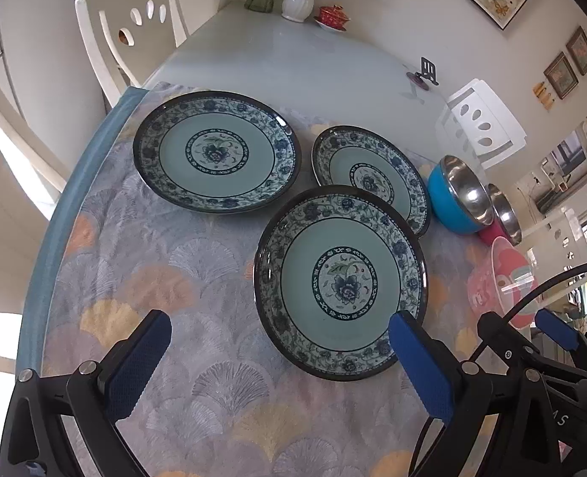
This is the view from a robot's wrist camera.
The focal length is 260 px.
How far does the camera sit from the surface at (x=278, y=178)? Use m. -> Somewhere near 0.255 m.
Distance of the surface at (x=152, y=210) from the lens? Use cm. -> I'd say 20.3 cm.
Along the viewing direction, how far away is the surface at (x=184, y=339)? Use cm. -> The camera is 17.1 cm from the surface at (x=184, y=339).
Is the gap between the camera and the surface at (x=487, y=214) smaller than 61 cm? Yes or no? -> Yes.
